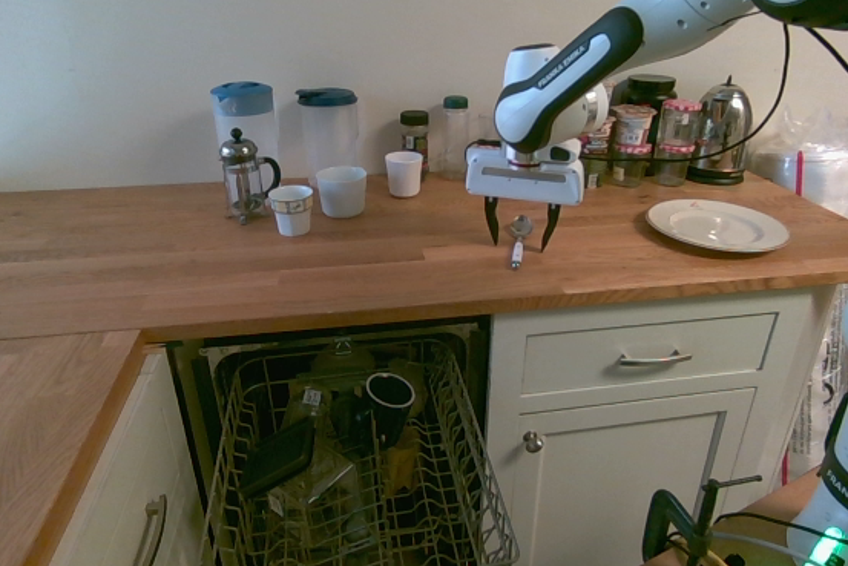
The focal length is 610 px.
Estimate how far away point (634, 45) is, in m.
0.705
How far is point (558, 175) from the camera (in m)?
1.007
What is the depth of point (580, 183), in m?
0.994
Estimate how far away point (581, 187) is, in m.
0.998
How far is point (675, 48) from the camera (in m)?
0.711
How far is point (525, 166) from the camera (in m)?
1.003
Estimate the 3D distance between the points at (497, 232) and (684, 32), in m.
0.486
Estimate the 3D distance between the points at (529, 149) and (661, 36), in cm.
22.4
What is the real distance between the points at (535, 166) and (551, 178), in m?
0.034
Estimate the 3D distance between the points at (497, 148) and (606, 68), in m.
0.319
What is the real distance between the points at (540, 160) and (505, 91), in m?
0.166
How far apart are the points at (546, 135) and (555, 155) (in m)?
0.143
